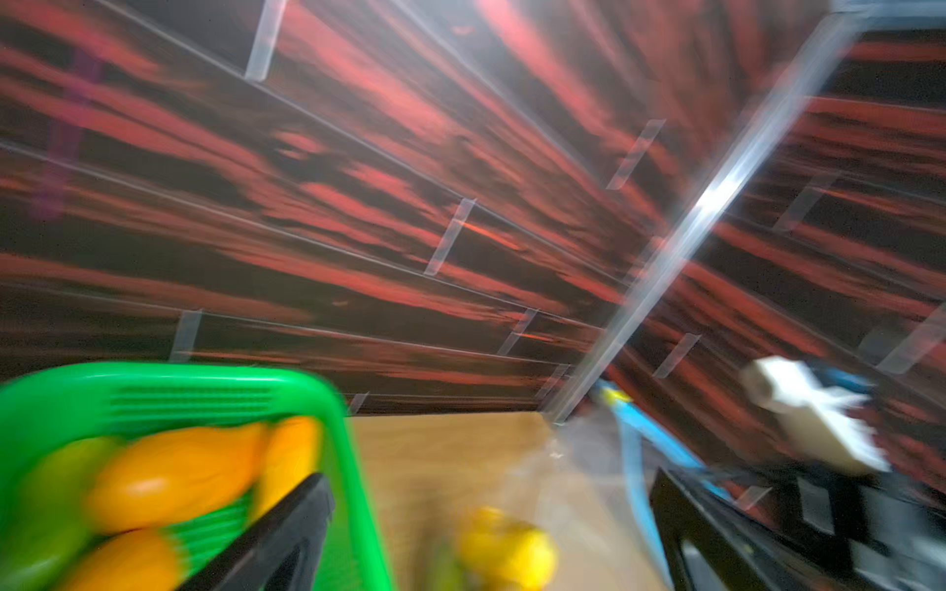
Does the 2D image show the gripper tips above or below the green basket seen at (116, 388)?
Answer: In the 2D image, the gripper tips are below the green basket seen at (116, 388).
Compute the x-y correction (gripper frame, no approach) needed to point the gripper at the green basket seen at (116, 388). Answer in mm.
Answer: Shift 331 millimetres to the left and 113 millimetres down.
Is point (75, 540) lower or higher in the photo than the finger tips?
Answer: In the photo, point (75, 540) appears lower than the finger tips.
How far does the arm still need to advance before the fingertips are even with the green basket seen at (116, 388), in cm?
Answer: Around 16.9 centimetres forward.
